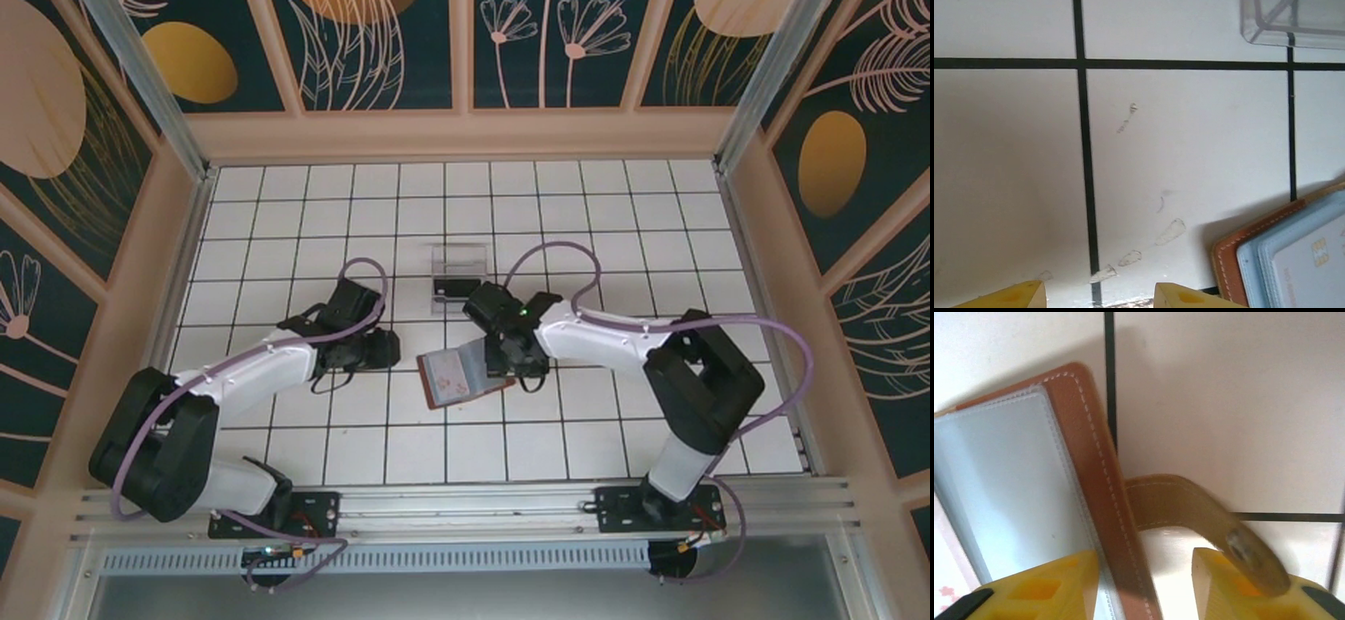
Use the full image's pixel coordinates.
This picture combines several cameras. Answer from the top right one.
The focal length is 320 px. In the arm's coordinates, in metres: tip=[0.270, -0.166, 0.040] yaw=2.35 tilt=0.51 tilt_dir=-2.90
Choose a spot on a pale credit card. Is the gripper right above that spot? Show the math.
Pale credit card: pixel (1320, 268)
Where the gripper would land: (1076, 265)
Gap right in the picture ~ 0.105 m
Gap up in the picture ~ -0.005 m
Picture right, in the arm's axes = (cos(yaw), sin(yaw)) = (cos(2.35), sin(2.35)) = (-0.703, 0.711)
Picture up, in the arm's axes = (-sin(yaw), cos(yaw)) = (-0.711, -0.703)
Move = gap right * picture right + gap up * picture up = 0.105 * (-0.703, 0.711) + (-0.005) * (-0.711, -0.703) = (-0.070, 0.078) m
New position = tip + move = (0.270, -0.166) + (-0.070, 0.078) = (0.200, -0.088) m
Distance to move = sqrt((-0.070)**2 + 0.078**2) = 0.105 m
Lined up (within 0.02 m)? 0.105 >= 0.02, so no
